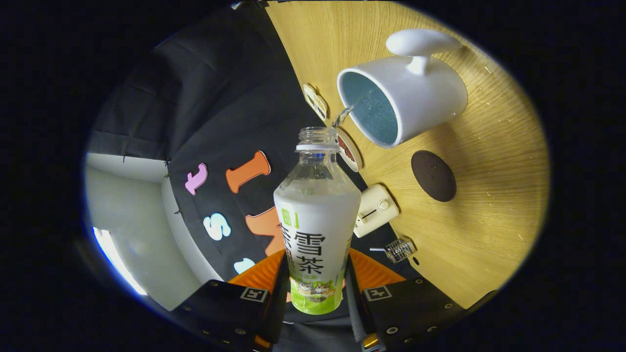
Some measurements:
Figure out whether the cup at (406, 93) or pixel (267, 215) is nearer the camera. the cup at (406, 93)
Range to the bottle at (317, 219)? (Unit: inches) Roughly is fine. 3 inches
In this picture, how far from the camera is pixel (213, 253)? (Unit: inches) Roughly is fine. 36 inches
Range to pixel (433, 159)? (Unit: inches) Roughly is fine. 7 inches
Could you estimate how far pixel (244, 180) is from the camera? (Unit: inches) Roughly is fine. 33 inches
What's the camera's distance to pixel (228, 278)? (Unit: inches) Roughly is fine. 35 inches
